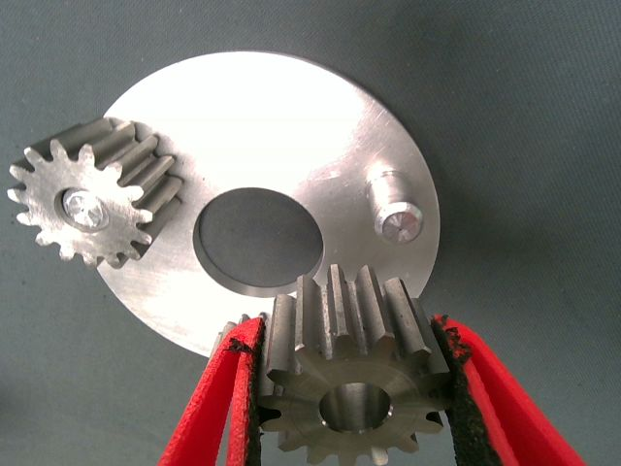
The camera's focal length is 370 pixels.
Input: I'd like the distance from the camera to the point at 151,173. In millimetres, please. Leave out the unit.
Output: 115
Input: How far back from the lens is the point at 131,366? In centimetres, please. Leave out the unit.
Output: 19.8
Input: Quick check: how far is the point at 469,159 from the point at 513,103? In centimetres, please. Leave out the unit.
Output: 2.3
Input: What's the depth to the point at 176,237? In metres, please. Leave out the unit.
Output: 0.146
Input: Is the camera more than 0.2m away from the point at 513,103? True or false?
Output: false
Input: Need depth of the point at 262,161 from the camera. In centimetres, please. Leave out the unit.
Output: 12.8
